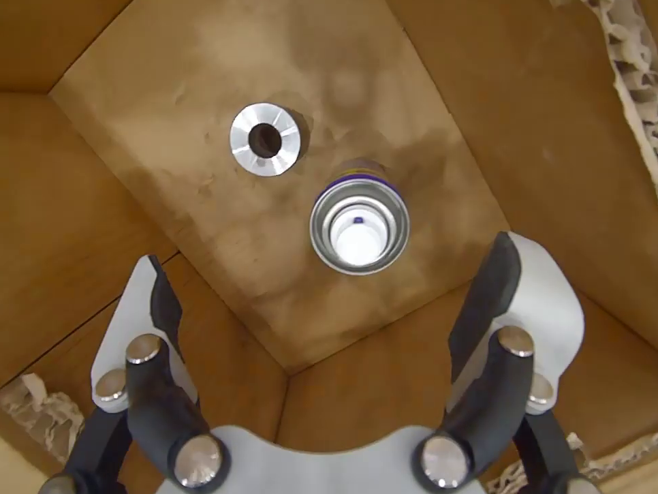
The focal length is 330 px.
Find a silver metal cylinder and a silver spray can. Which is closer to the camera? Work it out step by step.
Silver metal cylinder: pixel (263, 135), depth ≈ 18.5 cm
Silver spray can: pixel (360, 221), depth ≈ 13.5 cm
Depths: 13.5 < 18.5
Closer to the camera: silver spray can
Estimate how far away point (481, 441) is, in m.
0.063
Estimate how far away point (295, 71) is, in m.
0.210
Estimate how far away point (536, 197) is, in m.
0.163
